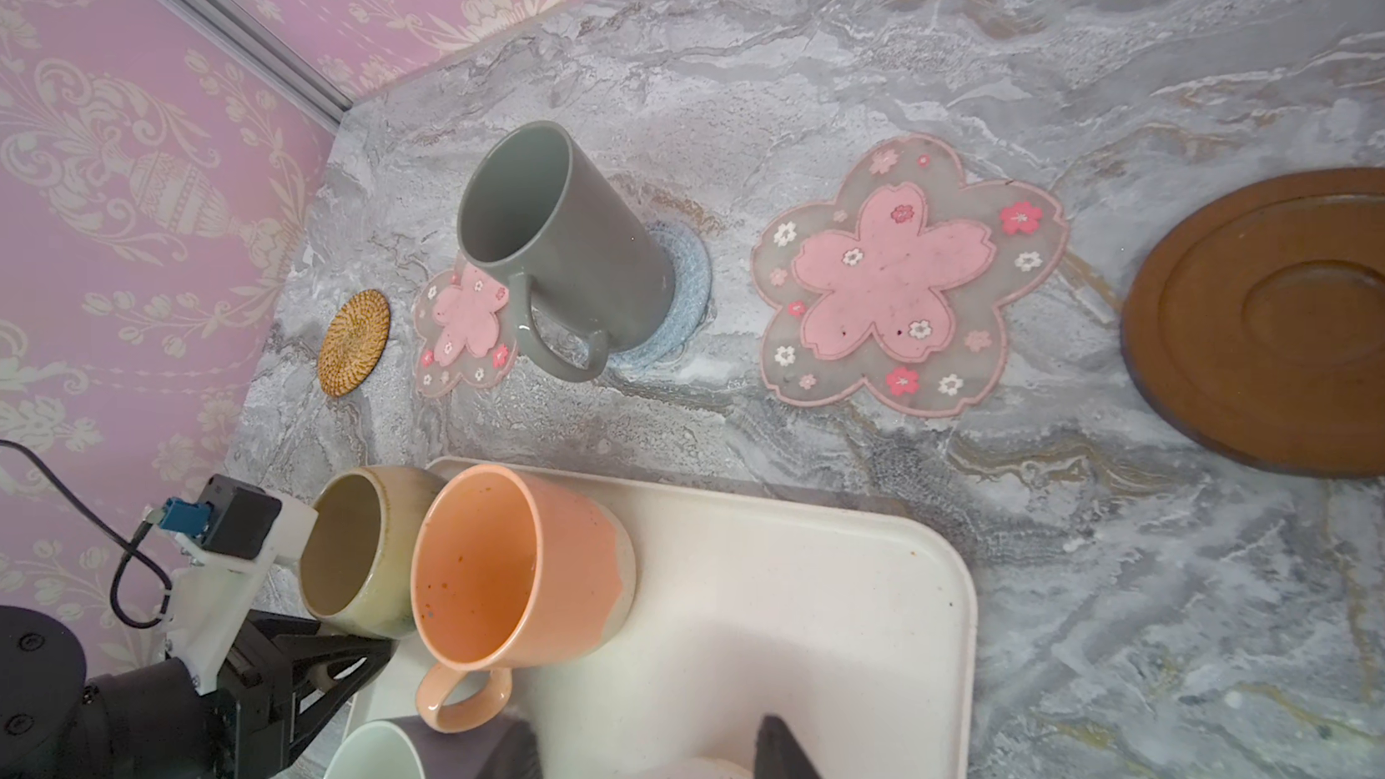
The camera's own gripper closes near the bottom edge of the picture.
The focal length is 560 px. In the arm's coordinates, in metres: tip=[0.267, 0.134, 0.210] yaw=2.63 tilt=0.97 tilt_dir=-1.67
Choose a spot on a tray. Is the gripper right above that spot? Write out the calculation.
Tray: at (800, 610)
Going straight down, the gripper lands at: (861, 702)
Offset right in the picture ≈ -0.022 m
Offset up in the picture ≈ 0.038 m
Picture right, in the arm's axes = (cos(yaw), sin(yaw)) = (cos(2.63), sin(2.63)) = (-0.872, 0.490)
Picture up, in the arm's axes = (-sin(yaw), cos(yaw)) = (-0.490, -0.872)
Move = offset right * picture right + offset up * picture up = -0.022 * (-0.872, 0.490) + 0.038 * (-0.490, -0.872) = (0.001, -0.044) m
Target = tip + move = (0.267, 0.134) + (0.001, -0.044) = (0.268, 0.090) m
Distance to move = sqrt(0.001^2 + (-0.044)^2) = 0.044 m
Lined up (within 0.02 m)? 0.044 >= 0.02, so no
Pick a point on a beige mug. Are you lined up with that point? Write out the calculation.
Beige mug: at (395, 506)
Going straight down, the gripper lands at: (861, 702)
Offset right in the picture ≈ -0.226 m
Offset up in the picture ≈ 0.097 m
Picture right, in the arm's axes = (cos(yaw), sin(yaw)) = (cos(2.63), sin(2.63)) = (-0.872, 0.490)
Picture up, in the arm's axes = (-sin(yaw), cos(yaw)) = (-0.490, -0.872)
Move = offset right * picture right + offset up * picture up = -0.226 * (-0.872, 0.490) + 0.097 * (-0.490, -0.872) = (0.150, -0.195) m
Target = tip + move = (0.267, 0.134) + (0.150, -0.195) = (0.417, -0.061) m
Distance to move = sqrt(0.150^2 + (-0.195)^2) = 0.246 m
Lined up (within 0.02 m)? 0.246 >= 0.02, so no
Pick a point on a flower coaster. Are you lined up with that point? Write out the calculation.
Flower coaster: at (889, 269)
Going straight down, the gripper lands at: (861, 702)
Offset right in the picture ≈ 0.045 m
Offset up in the picture ≈ 0.197 m
Picture right, in the arm's axes = (cos(yaw), sin(yaw)) = (cos(2.63), sin(2.63)) = (-0.872, 0.490)
Picture up, in the arm's axes = (-sin(yaw), cos(yaw)) = (-0.490, -0.872)
Move = offset right * picture right + offset up * picture up = 0.045 * (-0.872, 0.490) + 0.197 * (-0.490, -0.872) = (-0.136, -0.150) m
Target = tip + move = (0.267, 0.134) + (-0.136, -0.150) = (0.131, -0.016) m
Distance to move = sqrt((-0.136)^2 + (-0.150)^2) = 0.202 m
Lined up (within 0.02 m)? 0.202 >= 0.02, so no
